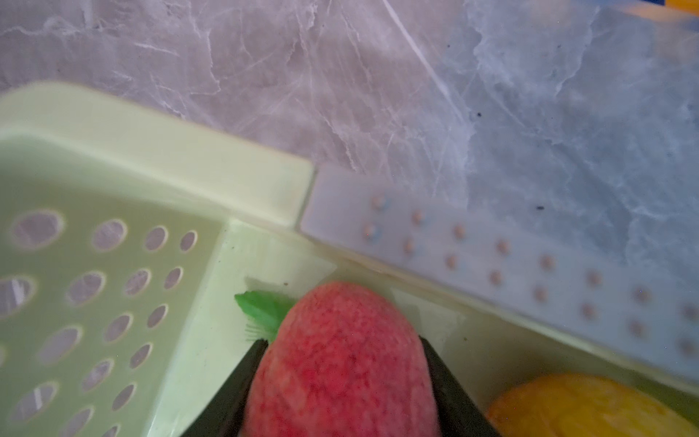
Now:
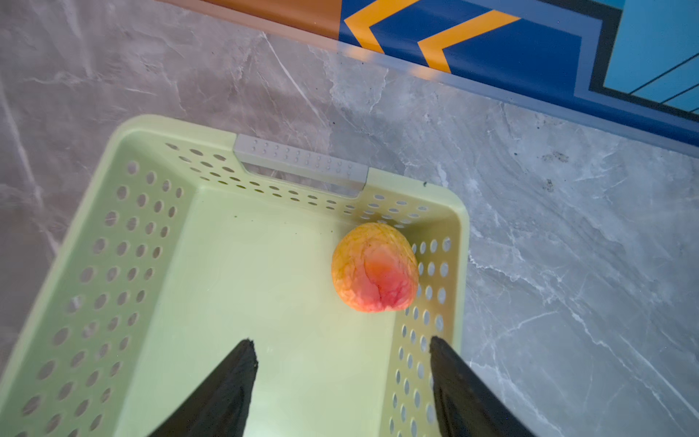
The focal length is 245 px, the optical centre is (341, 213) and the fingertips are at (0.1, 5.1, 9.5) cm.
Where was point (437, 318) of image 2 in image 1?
out of view
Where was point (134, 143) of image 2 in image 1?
[33, 168]
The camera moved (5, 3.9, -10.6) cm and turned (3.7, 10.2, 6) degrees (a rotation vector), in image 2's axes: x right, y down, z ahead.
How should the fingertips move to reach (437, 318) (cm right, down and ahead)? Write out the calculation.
Match in image 1: out of view, so can't triangulate
Depth by eye ≈ 15.1 cm
Right of the camera ≈ 5.9 cm
Down from the camera ≈ 6.0 cm
Offset = (right, down, depth) − fingertips = (5.9, 6.0, 15.1) − (0.1, 5.1, 9.5) = (5.8, 0.9, 5.6) cm
Between the fingers? no
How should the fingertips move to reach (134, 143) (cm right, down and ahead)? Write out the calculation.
Match in image 1: (33, 168)
Lens distortion: small
With the camera's turn undone = (33, 168) rotated by (-3.7, -10.2, -6) degrees = (-114, 218)
Parallax in x = -114 − 134 = -248 px
Pixels from centre = -114 − 341 = -455 px
Depth = (focal length × move right − pixels from centre × move ahead) / parallax = (245 × 5 − (-455) × (-10.6)) / (-248) = (1225 − 4823) / (-248) = -3598 / (-248) = 14.5 cm
Right of the camera ≈ -12.3 cm
Down from the camera ≈ -3.9 cm
Offset = (right, down, depth) − fingertips = (-12.3, -3.9, 14.5) − (0.1, 5.1, 9.5) = (-12.4, -9.0, 5.0) cm
Between the fingers? no
